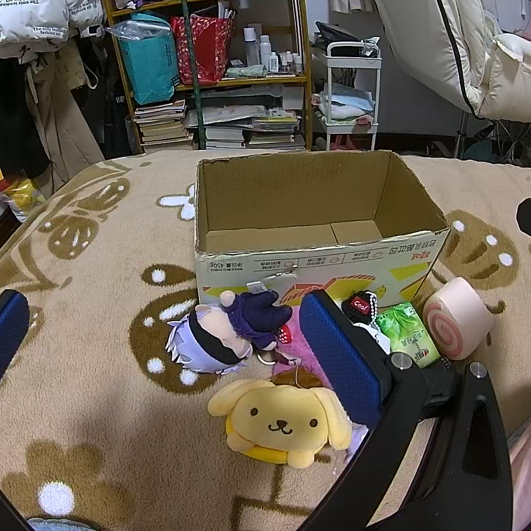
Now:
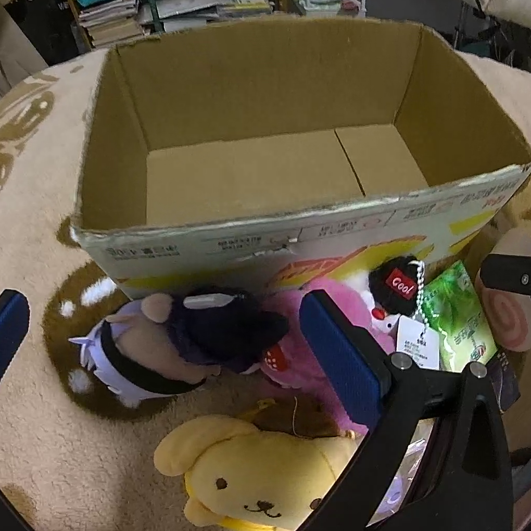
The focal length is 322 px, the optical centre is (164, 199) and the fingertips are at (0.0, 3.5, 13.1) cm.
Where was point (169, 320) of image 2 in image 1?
[232, 306]
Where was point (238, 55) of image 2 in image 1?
[272, 175]
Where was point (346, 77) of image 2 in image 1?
[338, 188]
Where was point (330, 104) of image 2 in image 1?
[328, 207]
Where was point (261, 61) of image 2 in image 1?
[285, 179]
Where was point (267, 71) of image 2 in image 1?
[288, 185]
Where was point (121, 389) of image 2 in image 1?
[192, 359]
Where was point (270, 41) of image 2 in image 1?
[292, 165]
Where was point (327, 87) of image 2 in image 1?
[325, 195]
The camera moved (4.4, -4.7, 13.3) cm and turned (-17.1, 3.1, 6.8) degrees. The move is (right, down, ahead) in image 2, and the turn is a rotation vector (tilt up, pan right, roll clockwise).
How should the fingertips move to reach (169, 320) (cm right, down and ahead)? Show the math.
Same point in image 1: (232, 306)
Lens distortion: small
Corrected for the turn = (232, 306) rotated by (17.1, -3.1, -6.8) degrees = (217, 199)
Disparity in y = 199 - 320 = -121 px
Pixels from centre = 199 - 199 = 0 px
Depth = (focal length * move down - pixels from centre * move ahead) / disparity = (322 * (-4.7) - 0 * 13.3) / (-121) = (-1513.4 - 0) / (-121) = -1513.4 / (-121) = 12.5 cm
Right of the camera: about 0.2 cm
Down from the camera: about 4.9 cm
From the fingertips = (right, down, depth) - fingertips = (0.2, 4.9, 12.5) - (0.0, 3.5, 13.1) = (0.2, 1.4, -0.6) cm
Between the fingers? maybe
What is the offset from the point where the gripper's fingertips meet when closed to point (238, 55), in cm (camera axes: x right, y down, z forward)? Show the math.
Same point in image 1: (272, 175)
Lens distortion: large, but it mostly cancels out here
Corrected for the turn = (272, 175) rotated by (17.1, -3.1, -6.8) degrees = (251, 62)
Disparity in x = 251 - 238 = 13 px
Pixels from centre = 251 - 164 = 87 px
Depth = (focal length * move right - pixels from centre * move ahead) / disparity = (322 * 4.4 - 87 * 13.3) / 13 = (1416.8 - 1157.1) / 13 = 259.7 / 13 = 20.0 cm
Right of the camera: about 5.0 cm
Down from the camera: about -9.8 cm
From the fingertips = (right, down, depth) - fingertips = (5.0, -9.8, 20.0) - (0.0, 3.5, 13.1) = (5.0, -13.3, 6.9) cm
Between the fingers? no
